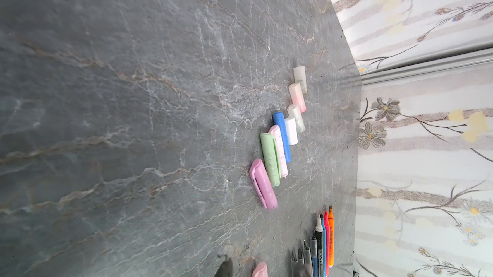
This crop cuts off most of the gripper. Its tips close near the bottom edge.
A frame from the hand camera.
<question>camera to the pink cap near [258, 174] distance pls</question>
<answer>~188 millimetres.</answer>
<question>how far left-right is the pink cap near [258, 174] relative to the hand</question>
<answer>Left by 3 millimetres.</answer>
